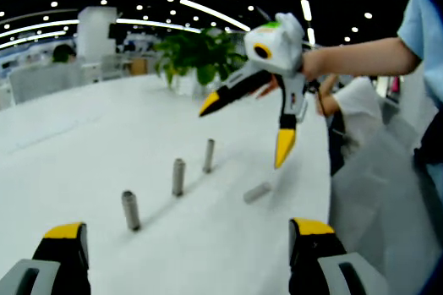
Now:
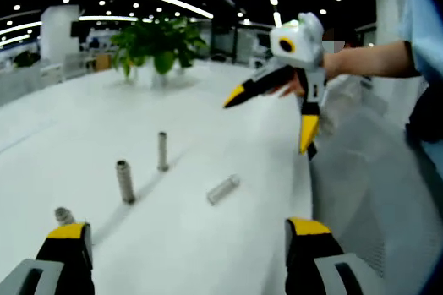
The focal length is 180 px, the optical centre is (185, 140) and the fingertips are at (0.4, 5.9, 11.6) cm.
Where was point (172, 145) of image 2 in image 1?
[218, 150]
